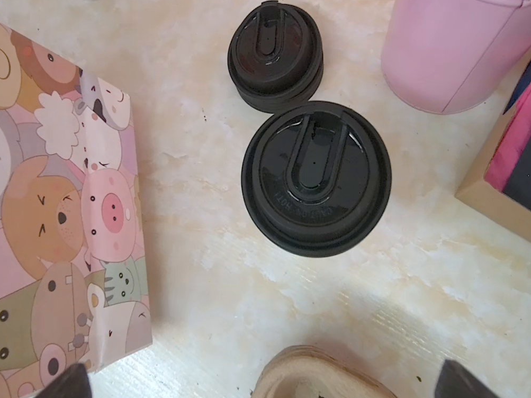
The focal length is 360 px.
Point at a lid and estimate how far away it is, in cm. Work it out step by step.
Location: (315, 161)
Endpoints: (247, 209), (386, 150)
Apparent size = √((386 − 247)² + (209 − 150)²) = 151 px
Real size ≈ 8.8 cm
Depth = focal length × real size ÷ apparent size = 360 × 8.8 ÷ 151 = 21.0 cm
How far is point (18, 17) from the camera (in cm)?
43.4
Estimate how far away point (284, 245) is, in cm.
20.5
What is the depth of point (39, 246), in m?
0.218
